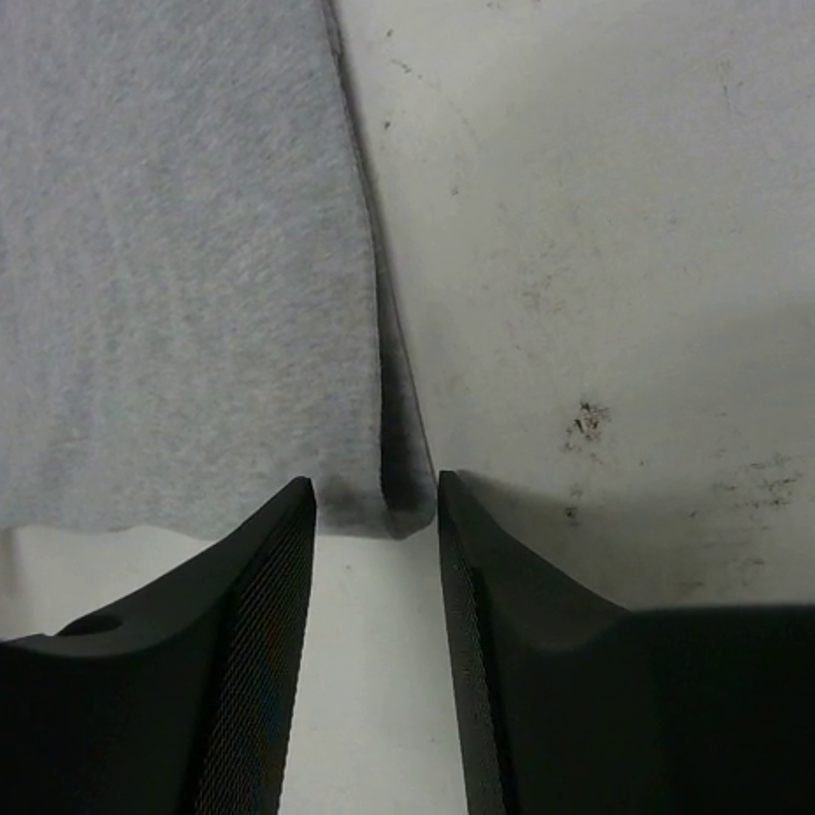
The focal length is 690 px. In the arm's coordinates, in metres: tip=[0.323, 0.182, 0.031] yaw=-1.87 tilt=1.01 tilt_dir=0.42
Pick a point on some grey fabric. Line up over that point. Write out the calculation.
Grey fabric: pixel (136, 148)
Where the gripper would land: (417, 476)
Error right in the picture ≈ -0.122 m
Error up in the picture ≈ 0.087 m
Picture right, in the arm's axes = (cos(yaw), sin(yaw)) = (cos(-1.87), sin(-1.87)) = (-0.295, -0.956)
Picture up, in the arm's axes = (-sin(yaw), cos(yaw)) = (0.956, -0.295)
Move = error right × picture right + error up × picture up = -0.122 × (-0.295, -0.956) + 0.087 × (0.956, -0.295) = (0.119, 0.091) m
Goal = tip + move = (0.323, 0.182) + (0.119, 0.091) = (0.442, 0.273) m
Length of the move = √(0.119² + 0.091²) = 0.150 m
Lined up to begin with (within 0.02 m)? 0.150 ≥ 0.02, so no
